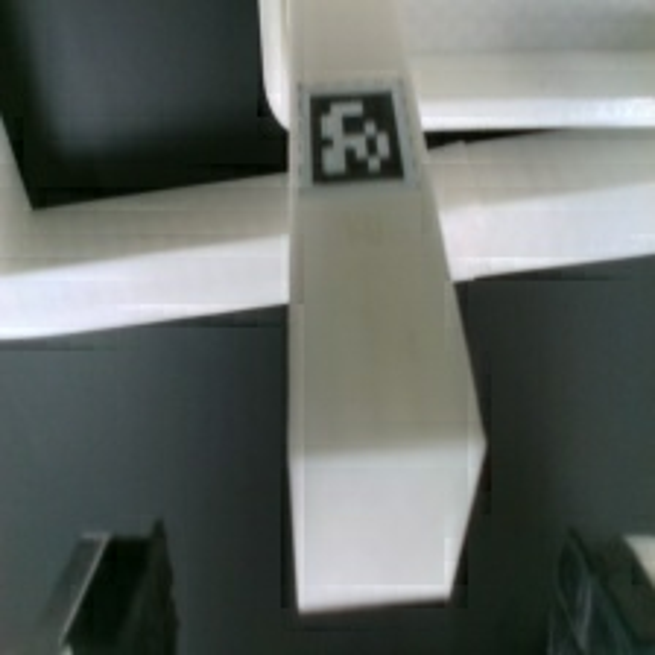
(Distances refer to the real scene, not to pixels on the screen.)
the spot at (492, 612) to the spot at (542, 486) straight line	0.09 m.
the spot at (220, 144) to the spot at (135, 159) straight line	0.04 m.
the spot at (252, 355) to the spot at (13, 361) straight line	0.13 m.
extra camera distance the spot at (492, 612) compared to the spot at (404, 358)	0.27 m.
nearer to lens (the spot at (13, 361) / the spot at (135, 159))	The spot at (135, 159).
